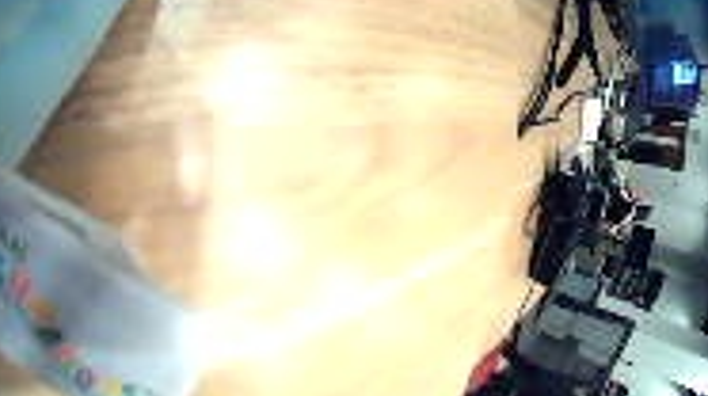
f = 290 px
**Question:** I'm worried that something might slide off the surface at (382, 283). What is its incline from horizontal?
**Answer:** 0°

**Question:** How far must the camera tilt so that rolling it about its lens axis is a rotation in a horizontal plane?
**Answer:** 40°

